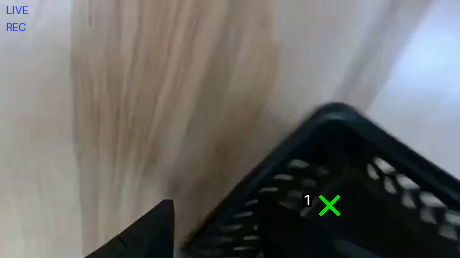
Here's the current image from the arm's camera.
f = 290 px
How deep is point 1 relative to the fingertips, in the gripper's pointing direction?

0.5 centimetres

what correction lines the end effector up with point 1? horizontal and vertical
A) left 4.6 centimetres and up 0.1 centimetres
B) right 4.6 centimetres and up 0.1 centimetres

B

